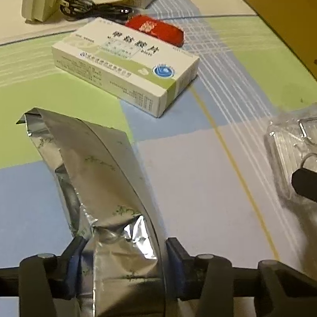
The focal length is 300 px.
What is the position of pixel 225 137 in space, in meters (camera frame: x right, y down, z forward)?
(0.056, -0.018, 0.243)

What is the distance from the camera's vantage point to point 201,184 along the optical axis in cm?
21.5

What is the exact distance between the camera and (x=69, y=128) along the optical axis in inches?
5.56

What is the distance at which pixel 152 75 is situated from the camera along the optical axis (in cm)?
23.6

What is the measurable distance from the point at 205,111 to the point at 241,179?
0.228ft

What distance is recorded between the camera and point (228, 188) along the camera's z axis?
0.217m

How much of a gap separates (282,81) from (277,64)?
31mm

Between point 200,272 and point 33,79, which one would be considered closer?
point 200,272

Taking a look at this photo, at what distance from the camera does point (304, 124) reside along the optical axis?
0.214 metres

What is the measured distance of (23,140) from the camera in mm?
216

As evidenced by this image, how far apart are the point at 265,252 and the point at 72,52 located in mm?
227

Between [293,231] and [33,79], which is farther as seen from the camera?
[33,79]

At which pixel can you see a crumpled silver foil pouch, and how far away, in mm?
(93, 174), 129 mm

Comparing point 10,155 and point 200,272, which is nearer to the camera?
point 200,272

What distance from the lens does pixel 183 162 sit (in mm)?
224

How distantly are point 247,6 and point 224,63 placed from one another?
0.165 meters

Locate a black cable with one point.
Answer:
(89, 7)

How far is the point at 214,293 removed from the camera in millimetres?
75

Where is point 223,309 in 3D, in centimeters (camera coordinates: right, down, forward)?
(1.8, 3.8, 6.8)
